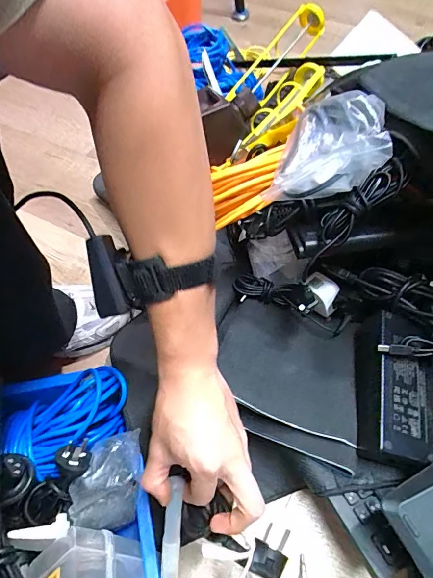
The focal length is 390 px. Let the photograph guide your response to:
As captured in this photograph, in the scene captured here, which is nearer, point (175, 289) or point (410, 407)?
point (175, 289)

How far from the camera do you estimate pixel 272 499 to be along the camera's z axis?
0.463 metres

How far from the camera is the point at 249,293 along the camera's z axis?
535 mm

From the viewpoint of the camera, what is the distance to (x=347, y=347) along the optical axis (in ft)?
1.671

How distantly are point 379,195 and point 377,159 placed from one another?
4.9 cm

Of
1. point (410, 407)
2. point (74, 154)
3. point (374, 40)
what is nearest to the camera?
point (410, 407)

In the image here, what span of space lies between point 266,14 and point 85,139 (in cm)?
60.8

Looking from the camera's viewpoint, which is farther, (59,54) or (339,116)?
(339,116)

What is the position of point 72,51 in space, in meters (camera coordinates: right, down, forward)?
(-0.078, -0.128, 0.220)

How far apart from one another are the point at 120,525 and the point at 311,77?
0.747 meters

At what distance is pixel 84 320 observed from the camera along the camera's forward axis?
556 mm

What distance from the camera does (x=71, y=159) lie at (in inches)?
32.00

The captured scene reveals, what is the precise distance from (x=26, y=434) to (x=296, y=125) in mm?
465

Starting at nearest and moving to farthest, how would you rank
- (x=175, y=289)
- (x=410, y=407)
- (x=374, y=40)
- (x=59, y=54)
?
(x=59, y=54) < (x=175, y=289) < (x=410, y=407) < (x=374, y=40)

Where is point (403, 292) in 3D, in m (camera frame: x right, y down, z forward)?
(0.218, 0.005, 0.464)

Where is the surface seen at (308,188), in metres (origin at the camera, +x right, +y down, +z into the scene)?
(0.095, -0.103, 0.419)

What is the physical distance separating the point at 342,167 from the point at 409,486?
1.019ft

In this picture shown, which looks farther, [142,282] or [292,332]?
[292,332]

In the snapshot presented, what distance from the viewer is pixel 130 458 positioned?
1.304ft

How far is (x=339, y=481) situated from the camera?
40.9 centimetres

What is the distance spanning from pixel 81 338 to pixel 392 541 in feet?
1.469

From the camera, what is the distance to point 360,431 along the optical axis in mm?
423

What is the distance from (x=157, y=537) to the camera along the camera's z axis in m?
0.386
